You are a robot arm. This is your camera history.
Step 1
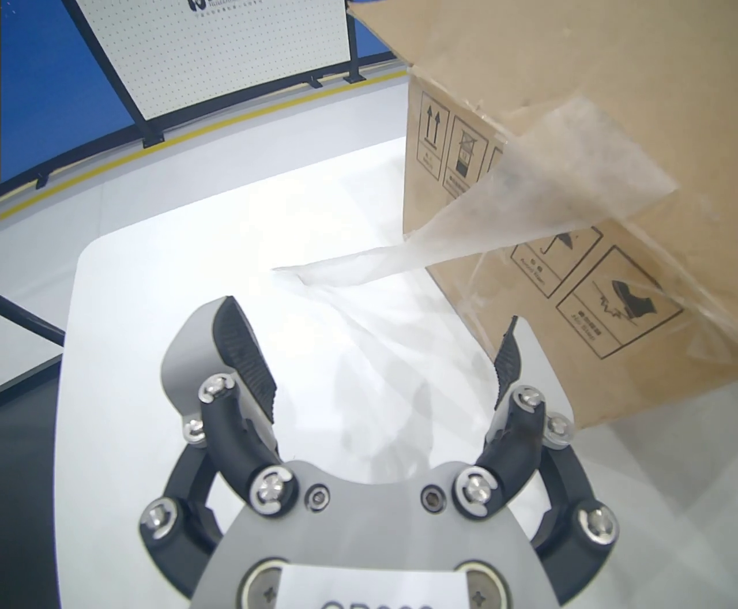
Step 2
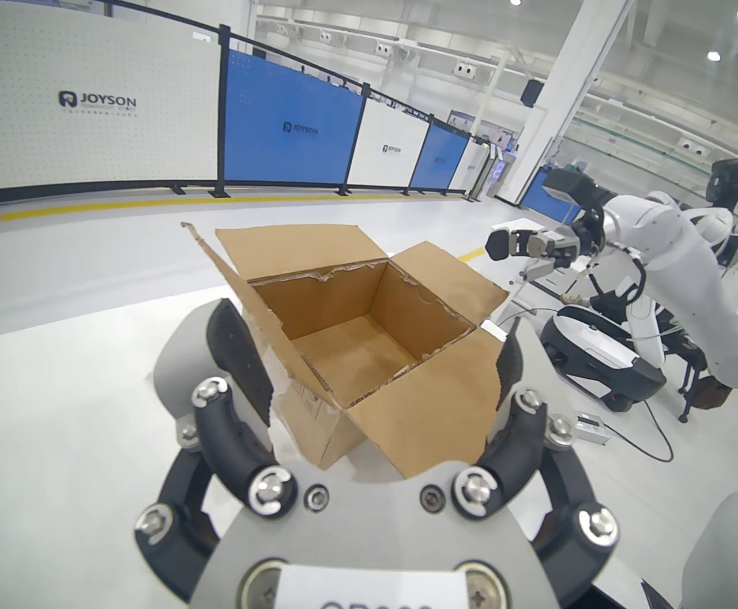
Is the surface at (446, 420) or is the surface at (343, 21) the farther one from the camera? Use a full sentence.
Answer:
Of the surface at (446, 420) and the surface at (343, 21), the one sitting further away is the surface at (343, 21).
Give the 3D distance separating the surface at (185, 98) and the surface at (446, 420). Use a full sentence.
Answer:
The surface at (185, 98) and the surface at (446, 420) sit about 257.7 centimetres from each other.
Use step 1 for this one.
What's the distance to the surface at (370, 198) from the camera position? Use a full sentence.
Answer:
Looking through the camera, the surface at (370, 198) is about 35.6 centimetres away.
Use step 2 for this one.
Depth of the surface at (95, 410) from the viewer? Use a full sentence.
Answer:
Measured from the camera, the surface at (95, 410) is 33.9 centimetres away.
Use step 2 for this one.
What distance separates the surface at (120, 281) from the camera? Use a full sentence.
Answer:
From where the picture was taken, the surface at (120, 281) is about 129.3 centimetres away.
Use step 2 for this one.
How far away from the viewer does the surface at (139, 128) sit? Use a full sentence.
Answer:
In camera coordinates, the surface at (139, 128) has a depth of 171.0 centimetres.
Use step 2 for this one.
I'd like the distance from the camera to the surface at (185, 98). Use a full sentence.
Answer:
Along the camera's viewing axis, the surface at (185, 98) is 180.2 centimetres out.
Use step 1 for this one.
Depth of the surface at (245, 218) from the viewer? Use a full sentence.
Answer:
The surface at (245, 218) lies at roughly 34.8 centimetres from the camera.
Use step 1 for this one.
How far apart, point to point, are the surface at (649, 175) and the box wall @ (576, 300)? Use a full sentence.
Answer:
The estimated distance from the box wall @ (576, 300) to the surface at (649, 175) is 5.7 centimetres.
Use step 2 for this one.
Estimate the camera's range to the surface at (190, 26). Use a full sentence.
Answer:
From where the picture was taken, the surface at (190, 26) is about 158.0 centimetres away.
